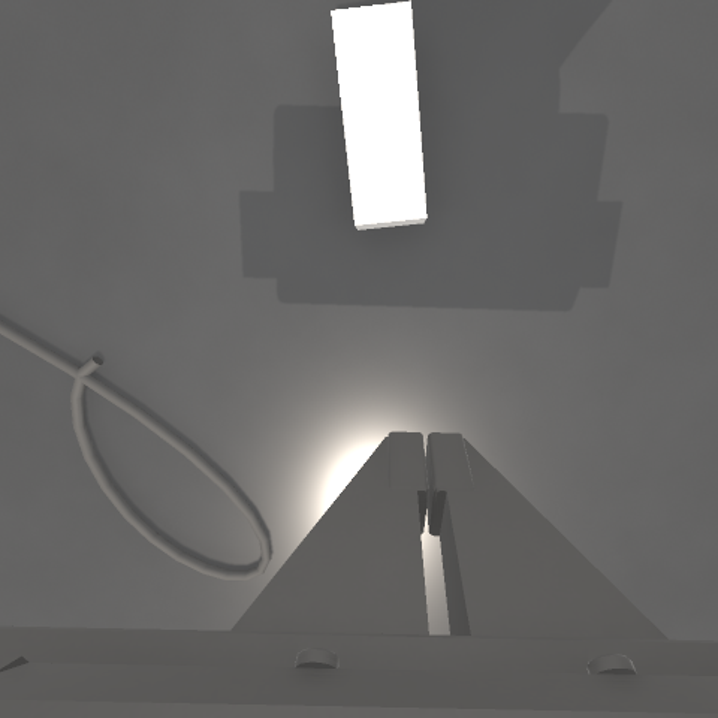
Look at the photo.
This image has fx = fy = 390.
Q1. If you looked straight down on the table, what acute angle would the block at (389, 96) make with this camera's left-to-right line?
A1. approx. 84 deg

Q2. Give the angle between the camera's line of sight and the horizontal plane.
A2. approx. 77 deg

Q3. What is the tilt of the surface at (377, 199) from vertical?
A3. approx. 90 deg

